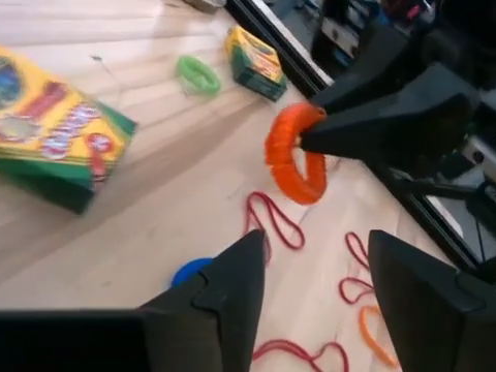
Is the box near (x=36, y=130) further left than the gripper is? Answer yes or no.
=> Yes.
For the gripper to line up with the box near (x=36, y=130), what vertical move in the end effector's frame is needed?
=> Up: 2.2 cm.
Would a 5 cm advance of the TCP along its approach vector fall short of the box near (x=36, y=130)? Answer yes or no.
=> Yes.
